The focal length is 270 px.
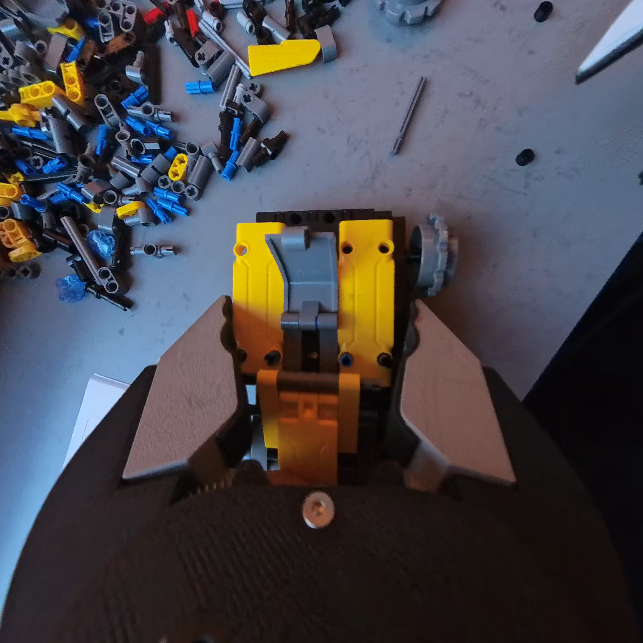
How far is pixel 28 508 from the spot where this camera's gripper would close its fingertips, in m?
0.209

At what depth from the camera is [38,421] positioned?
6.14 inches

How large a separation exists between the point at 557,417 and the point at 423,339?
228mm

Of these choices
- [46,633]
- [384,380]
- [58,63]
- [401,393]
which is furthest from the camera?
[58,63]

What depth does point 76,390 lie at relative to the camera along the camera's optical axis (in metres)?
0.156

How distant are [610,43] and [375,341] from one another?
5.42 inches

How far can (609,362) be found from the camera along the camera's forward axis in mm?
176

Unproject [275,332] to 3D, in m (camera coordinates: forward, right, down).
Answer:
(0.120, -0.021, 0.005)

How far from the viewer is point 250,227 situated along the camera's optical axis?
0.396 feet

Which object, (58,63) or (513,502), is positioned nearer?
(513,502)

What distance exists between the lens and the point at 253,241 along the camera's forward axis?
0.120 meters

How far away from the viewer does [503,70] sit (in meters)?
0.150

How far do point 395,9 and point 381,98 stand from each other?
39mm

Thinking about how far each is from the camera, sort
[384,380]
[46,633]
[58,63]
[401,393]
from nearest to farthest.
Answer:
[46,633]
[401,393]
[384,380]
[58,63]

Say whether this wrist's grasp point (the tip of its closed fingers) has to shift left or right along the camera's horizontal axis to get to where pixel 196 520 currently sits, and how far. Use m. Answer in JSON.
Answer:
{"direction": "left", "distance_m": 0.022}

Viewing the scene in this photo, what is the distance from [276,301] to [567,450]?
0.719 feet

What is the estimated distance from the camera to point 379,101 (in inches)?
5.96

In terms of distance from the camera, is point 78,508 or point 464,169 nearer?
point 78,508

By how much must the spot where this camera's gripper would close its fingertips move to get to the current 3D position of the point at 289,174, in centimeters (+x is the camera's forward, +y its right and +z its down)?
(0.1, -1.8, -6.8)

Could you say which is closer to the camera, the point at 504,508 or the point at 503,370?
the point at 504,508

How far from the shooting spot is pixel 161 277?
0.155 m

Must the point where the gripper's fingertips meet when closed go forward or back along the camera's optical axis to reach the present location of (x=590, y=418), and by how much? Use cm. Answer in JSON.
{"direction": "forward", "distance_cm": 2.5}

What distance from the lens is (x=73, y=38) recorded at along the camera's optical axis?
0.148 metres

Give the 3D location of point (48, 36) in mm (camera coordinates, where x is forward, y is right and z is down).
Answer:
(151, -153, -159)

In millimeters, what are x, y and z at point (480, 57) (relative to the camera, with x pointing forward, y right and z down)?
(150, 88, -147)

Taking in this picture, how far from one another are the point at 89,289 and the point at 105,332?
0.084ft

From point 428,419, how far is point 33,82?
0.246m
